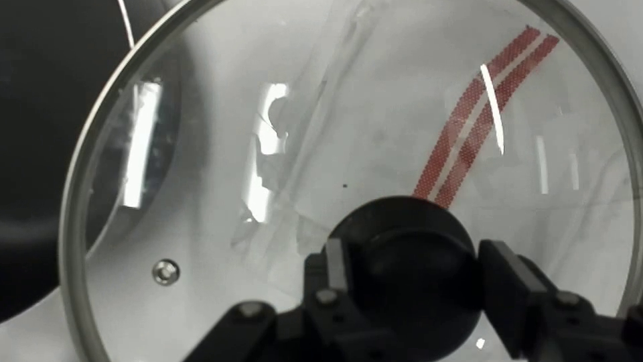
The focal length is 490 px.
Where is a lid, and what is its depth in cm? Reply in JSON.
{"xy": [397, 86], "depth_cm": 28.5}
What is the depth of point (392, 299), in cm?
14.9
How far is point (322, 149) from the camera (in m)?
0.30
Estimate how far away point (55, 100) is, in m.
0.32
